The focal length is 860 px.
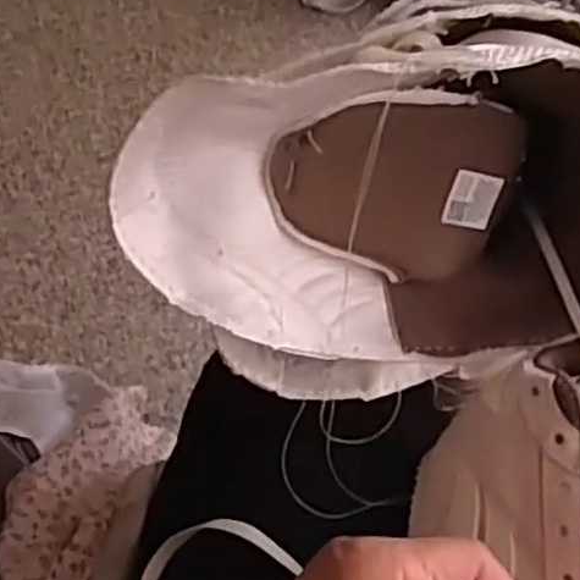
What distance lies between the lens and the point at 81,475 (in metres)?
0.638

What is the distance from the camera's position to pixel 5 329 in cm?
92.4

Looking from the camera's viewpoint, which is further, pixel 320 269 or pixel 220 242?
pixel 320 269

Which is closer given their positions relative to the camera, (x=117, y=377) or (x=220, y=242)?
(x=220, y=242)

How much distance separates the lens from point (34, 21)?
3.958ft

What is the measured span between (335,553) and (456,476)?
0.086m

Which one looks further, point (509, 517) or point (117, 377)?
point (117, 377)

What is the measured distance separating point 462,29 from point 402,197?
7.5 cm

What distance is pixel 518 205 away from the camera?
17.97 inches

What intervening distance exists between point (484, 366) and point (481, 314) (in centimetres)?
4.9

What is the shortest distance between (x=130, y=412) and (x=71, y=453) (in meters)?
0.070

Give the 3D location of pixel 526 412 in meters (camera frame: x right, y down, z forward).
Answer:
(0.097, 0.051, 0.367)

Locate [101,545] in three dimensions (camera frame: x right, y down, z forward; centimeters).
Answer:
(-11.6, 15.7, 51.7)

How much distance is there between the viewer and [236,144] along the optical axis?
1.147ft

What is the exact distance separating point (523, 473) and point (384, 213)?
12.5 centimetres

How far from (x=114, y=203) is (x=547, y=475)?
20.2cm

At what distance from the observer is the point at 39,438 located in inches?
26.94

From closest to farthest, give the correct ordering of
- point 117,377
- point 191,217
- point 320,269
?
point 191,217 < point 320,269 < point 117,377

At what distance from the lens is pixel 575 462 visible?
1.146 feet

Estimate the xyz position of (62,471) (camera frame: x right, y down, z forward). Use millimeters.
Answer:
(-171, 137, 632)

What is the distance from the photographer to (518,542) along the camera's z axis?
35.6 centimetres

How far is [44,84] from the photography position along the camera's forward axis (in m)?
1.139

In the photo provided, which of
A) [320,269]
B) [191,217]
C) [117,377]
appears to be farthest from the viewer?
[117,377]
